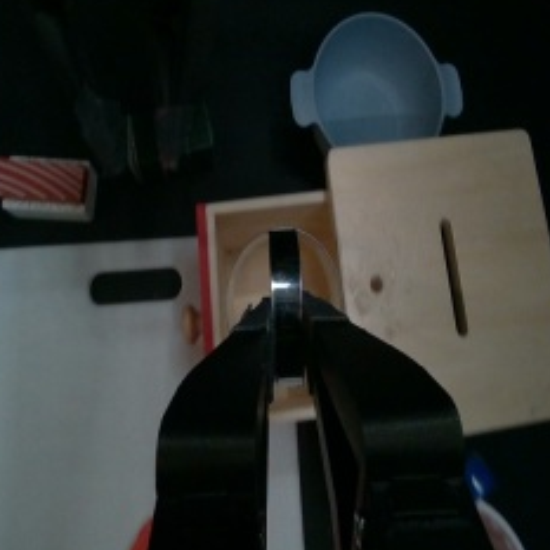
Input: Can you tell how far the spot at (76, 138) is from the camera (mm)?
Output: 367 millimeters.
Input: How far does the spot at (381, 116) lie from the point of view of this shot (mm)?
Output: 388 millimeters.
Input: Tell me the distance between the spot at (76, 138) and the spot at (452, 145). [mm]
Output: 349 millimeters.
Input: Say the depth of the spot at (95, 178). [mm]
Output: 358 millimeters.
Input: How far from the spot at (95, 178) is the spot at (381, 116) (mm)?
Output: 295 millimeters.
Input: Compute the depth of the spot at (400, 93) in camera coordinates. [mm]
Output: 387 millimeters.
